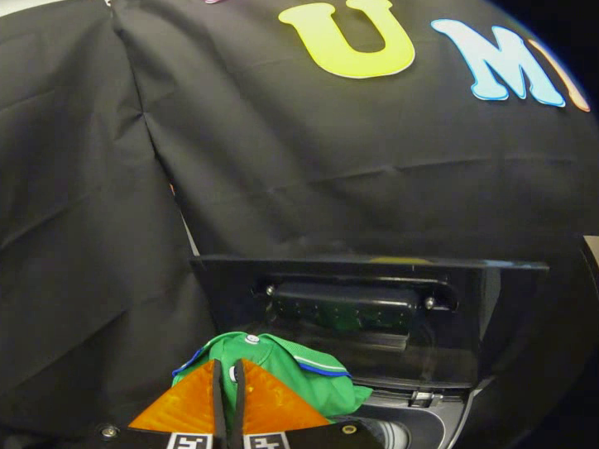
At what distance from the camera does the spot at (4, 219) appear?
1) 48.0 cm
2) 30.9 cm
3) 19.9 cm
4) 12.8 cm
2
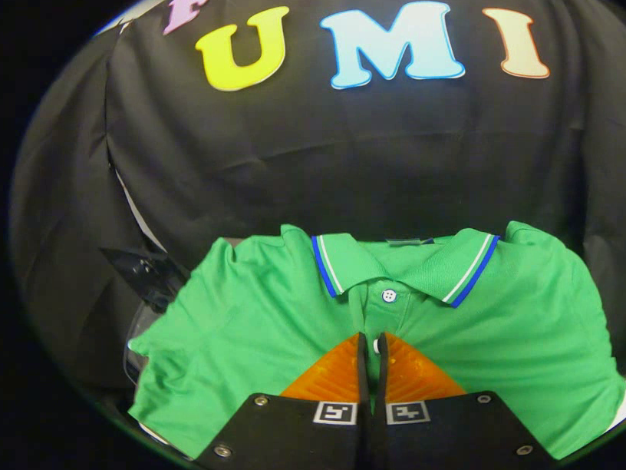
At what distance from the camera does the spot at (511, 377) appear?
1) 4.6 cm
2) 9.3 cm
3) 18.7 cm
2
